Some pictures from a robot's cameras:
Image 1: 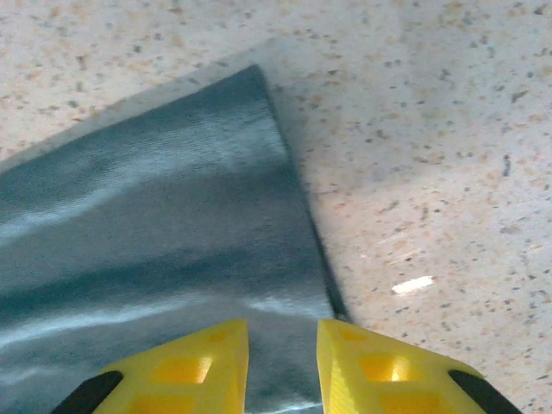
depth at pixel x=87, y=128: 12.7 centimetres.
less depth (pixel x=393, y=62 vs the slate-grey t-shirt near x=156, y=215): Pixel x=393, y=62.
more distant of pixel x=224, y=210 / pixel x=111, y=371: Pixel x=224, y=210.
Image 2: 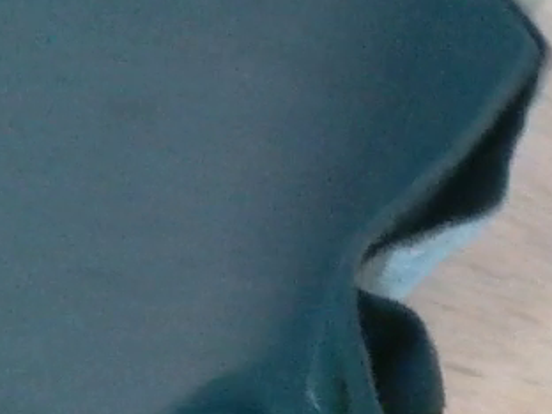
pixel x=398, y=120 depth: 21.2 centimetres.
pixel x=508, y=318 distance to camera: 20.5 centimetres.
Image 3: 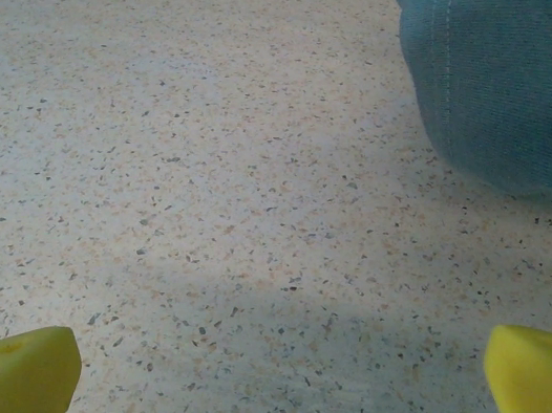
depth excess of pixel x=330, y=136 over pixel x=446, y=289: 5.9 centimetres.
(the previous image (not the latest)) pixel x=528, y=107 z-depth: 18.7 centimetres.
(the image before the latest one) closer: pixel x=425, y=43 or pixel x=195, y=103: Pixel x=425, y=43.
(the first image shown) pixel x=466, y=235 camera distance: 13.0 centimetres.
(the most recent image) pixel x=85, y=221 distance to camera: 20.6 centimetres.
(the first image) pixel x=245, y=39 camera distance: 11.5 centimetres.
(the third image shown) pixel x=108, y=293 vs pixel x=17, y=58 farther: Pixel x=17, y=58.
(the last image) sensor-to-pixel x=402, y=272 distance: 19.0 centimetres.
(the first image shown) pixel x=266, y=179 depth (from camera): 12.8 centimetres.
